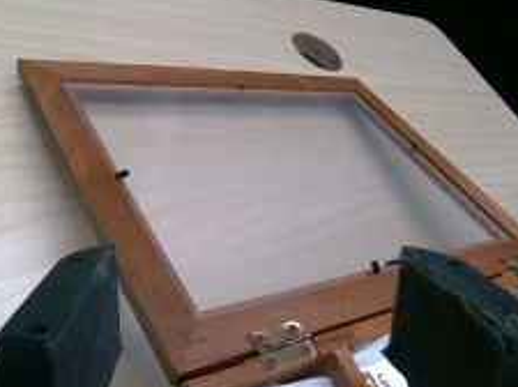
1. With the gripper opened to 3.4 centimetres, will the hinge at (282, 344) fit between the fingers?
Yes
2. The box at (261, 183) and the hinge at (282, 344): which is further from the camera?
The box
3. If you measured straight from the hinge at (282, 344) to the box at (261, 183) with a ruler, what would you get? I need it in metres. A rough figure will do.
0.14 metres
